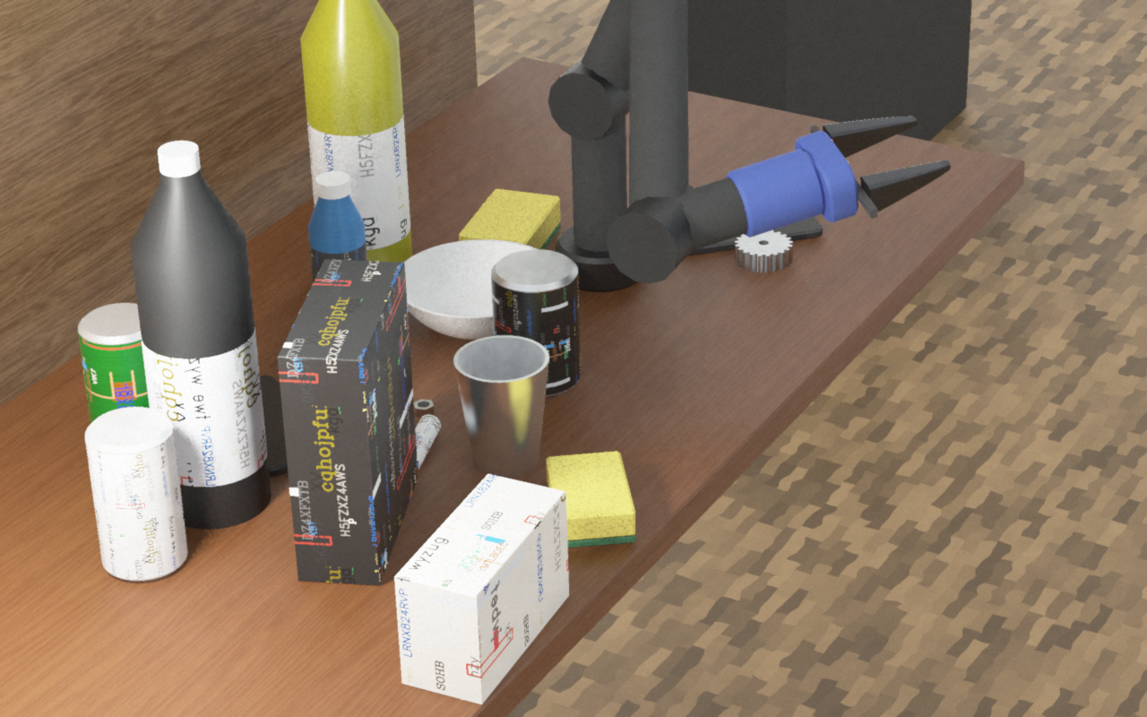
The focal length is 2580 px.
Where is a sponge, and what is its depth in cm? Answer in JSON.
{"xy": [515, 219], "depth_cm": 244.3}
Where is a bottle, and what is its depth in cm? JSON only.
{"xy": [202, 343], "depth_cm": 196.9}
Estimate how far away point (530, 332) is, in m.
2.180
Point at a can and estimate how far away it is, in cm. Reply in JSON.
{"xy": [540, 309], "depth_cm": 217.0}
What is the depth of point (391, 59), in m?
2.312
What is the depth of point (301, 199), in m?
2.681
